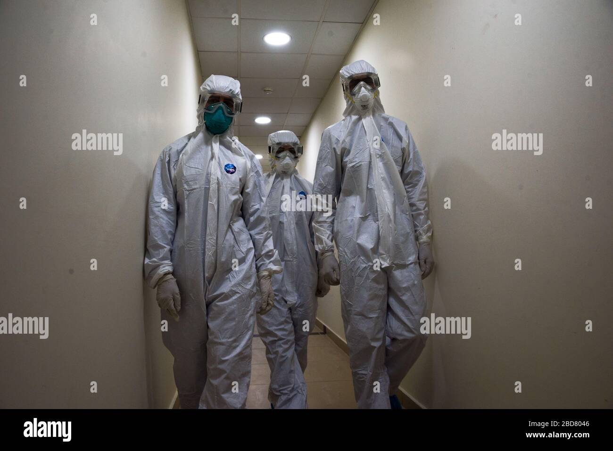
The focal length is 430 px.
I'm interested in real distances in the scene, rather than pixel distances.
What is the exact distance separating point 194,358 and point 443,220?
4.18 ft

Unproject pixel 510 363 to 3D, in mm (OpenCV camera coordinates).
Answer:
(729, 491, 1532)

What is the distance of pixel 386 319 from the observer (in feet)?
6.22

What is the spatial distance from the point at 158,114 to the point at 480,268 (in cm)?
161

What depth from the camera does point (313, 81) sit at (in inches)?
166

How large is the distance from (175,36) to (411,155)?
1563mm

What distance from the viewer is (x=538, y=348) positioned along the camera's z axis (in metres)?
1.40

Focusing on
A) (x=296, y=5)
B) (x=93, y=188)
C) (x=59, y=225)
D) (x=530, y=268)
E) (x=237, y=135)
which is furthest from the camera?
(x=237, y=135)

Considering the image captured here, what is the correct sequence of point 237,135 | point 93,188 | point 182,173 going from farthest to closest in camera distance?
1. point 237,135
2. point 182,173
3. point 93,188

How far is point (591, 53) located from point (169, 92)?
1943mm

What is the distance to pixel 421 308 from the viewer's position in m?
1.84

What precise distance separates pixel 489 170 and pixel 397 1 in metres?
1.54

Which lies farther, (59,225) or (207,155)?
(207,155)

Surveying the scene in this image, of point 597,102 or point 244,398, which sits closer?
point 597,102

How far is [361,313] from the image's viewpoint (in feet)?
6.08

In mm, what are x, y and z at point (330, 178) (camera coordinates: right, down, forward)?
(116, -227, 2090)

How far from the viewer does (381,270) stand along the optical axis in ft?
6.04

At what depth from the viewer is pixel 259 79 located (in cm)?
415

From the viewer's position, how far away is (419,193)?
202 centimetres

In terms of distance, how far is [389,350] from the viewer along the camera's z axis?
1.90m

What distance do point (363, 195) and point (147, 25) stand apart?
1171 mm

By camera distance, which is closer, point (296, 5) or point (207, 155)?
point (207, 155)

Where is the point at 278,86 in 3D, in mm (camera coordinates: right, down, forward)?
(-282, -1396, 4309)
